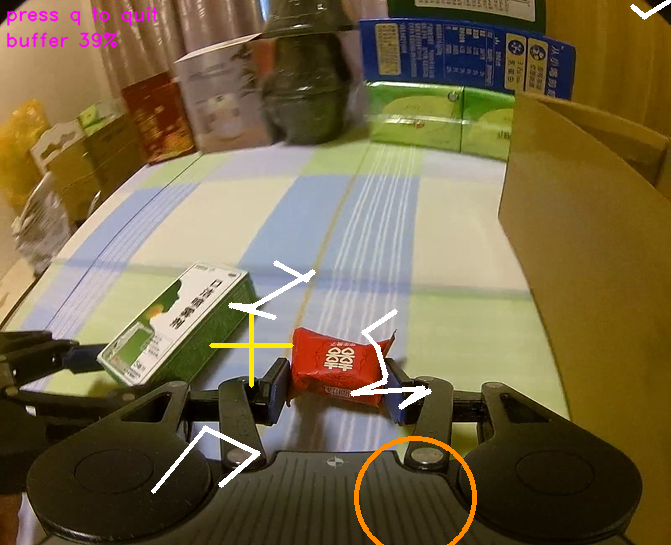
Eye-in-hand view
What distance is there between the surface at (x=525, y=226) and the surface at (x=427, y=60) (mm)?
254 mm

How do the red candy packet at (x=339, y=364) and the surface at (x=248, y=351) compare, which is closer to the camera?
the red candy packet at (x=339, y=364)

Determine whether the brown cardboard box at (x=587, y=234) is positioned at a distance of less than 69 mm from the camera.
no

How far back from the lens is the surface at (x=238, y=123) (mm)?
422 mm

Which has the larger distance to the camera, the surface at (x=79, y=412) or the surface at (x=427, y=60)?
the surface at (x=427, y=60)

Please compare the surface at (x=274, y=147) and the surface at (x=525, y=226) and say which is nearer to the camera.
the surface at (x=525, y=226)

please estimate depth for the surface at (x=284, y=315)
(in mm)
219 mm

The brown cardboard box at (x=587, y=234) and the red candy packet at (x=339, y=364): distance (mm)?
145 mm

